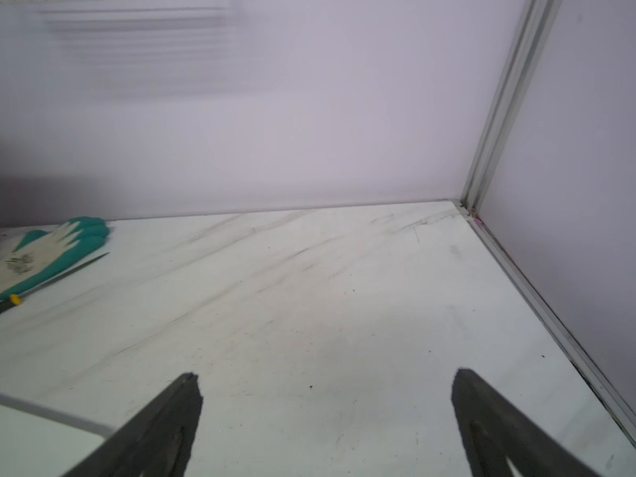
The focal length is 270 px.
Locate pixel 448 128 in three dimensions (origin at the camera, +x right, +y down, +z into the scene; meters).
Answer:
(0.240, -0.189, 0.482)

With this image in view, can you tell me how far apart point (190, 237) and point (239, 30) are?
1.038 feet

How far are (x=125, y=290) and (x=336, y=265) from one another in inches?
12.38

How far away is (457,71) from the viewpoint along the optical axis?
0.428 m

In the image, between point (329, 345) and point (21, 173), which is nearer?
point (329, 345)

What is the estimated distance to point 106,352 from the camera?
33.1cm

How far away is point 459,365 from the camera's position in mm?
308

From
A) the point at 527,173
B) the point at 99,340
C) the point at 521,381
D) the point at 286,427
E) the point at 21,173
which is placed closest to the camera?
the point at 286,427

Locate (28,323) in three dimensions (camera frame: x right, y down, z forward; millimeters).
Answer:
(-383, 105, 363)

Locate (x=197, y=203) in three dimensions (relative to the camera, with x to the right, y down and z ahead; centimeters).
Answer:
(-24.2, -6.6, 54.4)

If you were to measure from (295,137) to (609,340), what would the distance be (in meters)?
0.502

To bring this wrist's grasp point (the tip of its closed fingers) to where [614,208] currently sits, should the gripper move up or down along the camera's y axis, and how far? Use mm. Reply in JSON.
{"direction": "up", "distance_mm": 81}

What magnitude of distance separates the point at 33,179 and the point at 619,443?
2.919 ft

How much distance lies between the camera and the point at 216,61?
1.317 feet

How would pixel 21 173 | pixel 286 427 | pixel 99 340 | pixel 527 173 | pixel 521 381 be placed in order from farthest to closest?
pixel 21 173
pixel 527 173
pixel 99 340
pixel 521 381
pixel 286 427

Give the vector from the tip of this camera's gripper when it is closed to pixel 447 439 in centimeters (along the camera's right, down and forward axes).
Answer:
(12.3, 13.2, 16.2)

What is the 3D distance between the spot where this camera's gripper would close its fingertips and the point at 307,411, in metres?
0.218

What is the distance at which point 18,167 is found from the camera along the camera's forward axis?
1.583 ft

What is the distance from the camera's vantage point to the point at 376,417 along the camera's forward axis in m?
0.273

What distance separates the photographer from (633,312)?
28.7 cm

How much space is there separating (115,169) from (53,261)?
172 mm

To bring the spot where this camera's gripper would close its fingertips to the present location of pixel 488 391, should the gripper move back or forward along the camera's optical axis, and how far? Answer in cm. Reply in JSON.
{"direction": "back", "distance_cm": 1.7}

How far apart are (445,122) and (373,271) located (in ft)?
0.948

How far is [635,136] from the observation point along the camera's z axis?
279 millimetres

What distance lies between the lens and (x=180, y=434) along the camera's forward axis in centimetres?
8.6

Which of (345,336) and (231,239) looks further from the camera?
(231,239)

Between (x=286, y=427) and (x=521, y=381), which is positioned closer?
(x=286, y=427)
